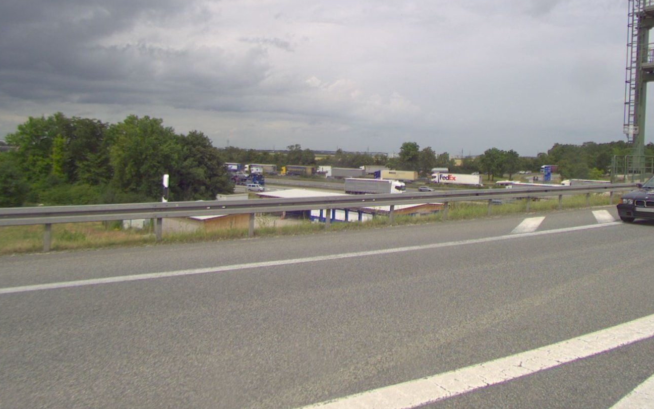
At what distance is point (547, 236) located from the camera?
33.4 ft

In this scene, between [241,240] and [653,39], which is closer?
[241,240]

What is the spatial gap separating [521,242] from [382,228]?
3261 millimetres

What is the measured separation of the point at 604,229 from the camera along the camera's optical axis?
37.6 ft

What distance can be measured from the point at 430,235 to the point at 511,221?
3.63 metres

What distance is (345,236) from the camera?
10.4m

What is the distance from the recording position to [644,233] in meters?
10.9

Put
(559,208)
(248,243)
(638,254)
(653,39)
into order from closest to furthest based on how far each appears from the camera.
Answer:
1. (638,254)
2. (248,243)
3. (559,208)
4. (653,39)

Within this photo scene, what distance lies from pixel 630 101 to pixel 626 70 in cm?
157

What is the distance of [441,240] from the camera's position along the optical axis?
991 centimetres

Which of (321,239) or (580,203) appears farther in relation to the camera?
(580,203)

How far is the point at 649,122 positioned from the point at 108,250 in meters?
28.5

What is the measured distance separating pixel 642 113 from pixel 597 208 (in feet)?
44.5

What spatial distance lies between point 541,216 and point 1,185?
84562mm

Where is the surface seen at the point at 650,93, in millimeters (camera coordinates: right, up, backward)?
(17739, 5860, -26757)

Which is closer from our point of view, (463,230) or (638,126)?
(463,230)

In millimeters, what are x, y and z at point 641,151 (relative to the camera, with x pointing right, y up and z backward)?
(17024, 2763, -26653)

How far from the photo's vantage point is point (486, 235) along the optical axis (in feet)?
34.6

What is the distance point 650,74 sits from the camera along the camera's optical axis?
26219mm

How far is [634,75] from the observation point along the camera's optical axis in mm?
25823

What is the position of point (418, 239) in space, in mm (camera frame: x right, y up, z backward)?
(1815, -651, -9929)

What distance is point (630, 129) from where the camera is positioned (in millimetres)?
26208

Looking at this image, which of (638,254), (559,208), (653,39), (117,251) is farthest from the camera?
(653,39)
